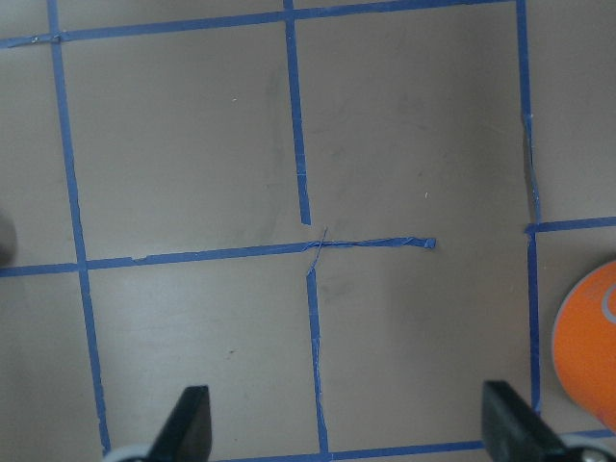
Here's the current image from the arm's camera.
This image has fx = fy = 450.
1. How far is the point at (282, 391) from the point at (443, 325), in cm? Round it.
19 cm
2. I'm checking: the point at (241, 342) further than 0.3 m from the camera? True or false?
true
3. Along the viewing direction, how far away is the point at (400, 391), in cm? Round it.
49 cm
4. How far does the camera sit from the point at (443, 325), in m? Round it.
0.48 m
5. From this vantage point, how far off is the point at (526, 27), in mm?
454 mm
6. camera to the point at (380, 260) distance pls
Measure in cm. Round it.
48 cm
